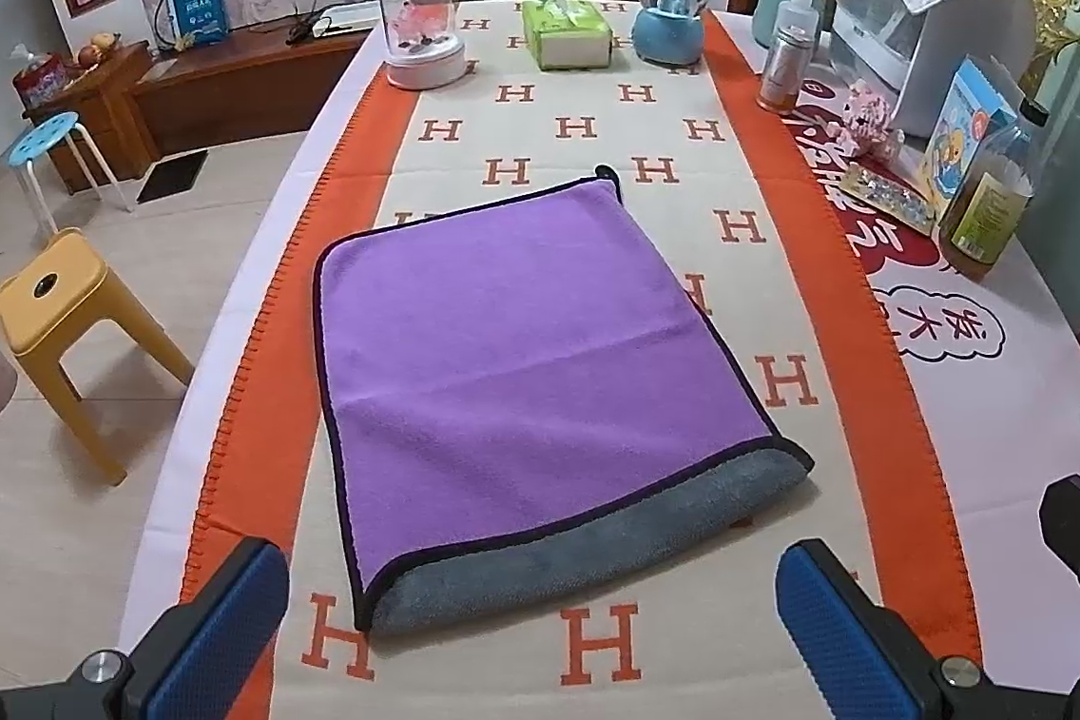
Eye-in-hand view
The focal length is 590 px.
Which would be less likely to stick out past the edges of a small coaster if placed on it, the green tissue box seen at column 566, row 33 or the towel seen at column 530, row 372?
the green tissue box
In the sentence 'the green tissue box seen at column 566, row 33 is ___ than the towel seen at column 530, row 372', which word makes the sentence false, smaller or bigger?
bigger
